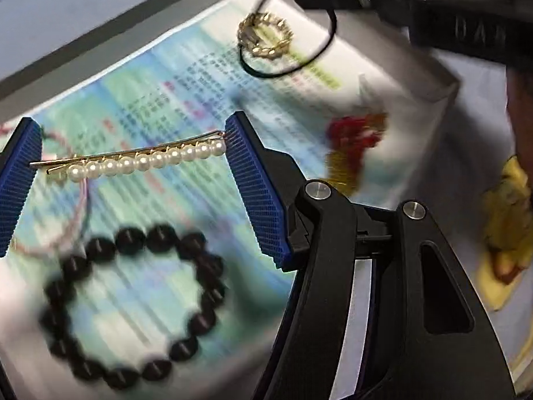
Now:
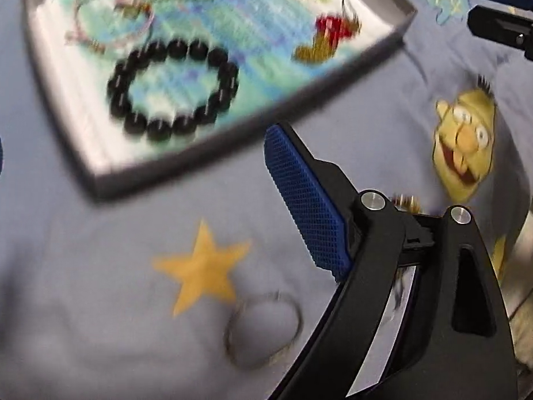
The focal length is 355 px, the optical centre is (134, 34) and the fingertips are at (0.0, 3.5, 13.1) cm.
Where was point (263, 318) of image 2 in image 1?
out of view
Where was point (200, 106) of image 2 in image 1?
[175, 340]
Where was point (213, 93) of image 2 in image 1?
[192, 316]
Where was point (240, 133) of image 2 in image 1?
[239, 369]
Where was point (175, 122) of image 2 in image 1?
[143, 369]
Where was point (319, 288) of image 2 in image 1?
out of view
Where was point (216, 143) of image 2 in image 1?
[207, 391]
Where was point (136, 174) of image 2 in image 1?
out of view
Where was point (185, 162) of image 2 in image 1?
out of view
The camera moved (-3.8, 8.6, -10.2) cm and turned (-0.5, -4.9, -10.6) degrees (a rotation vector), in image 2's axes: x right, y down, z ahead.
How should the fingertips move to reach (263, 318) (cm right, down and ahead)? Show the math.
Same point in image 1: out of view, so can't triangulate
Depth: about 13.3 cm
Right of the camera: about 6.8 cm
Down from the camera: about 15.0 cm
From the fingertips = (right, down, depth) - fingertips = (6.8, 15.0, 13.3) - (0.0, 3.5, 13.1) = (6.8, 11.5, 0.2) cm
Would the fingertips close on that exact spot? no
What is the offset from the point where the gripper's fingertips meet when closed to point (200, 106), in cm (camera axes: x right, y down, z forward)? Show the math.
Same point in image 1: (175, 340)
Lens distortion: too large to triangulate
Depth: about 21.2 cm
Right of the camera = (x - centre x) * depth / focal length = (200 - 134) * 21.2 / 355 = 3.9 cm
Down from the camera = (y - centre y) * depth / focal length = (106 - 34) * 21.2 / 355 = 4.3 cm
From the fingertips = (right, down, depth) - fingertips = (3.9, 4.3, 21.2) - (0.0, 3.5, 13.1) = (3.9, 0.8, 8.1) cm
Would the fingertips close on that exact spot? no
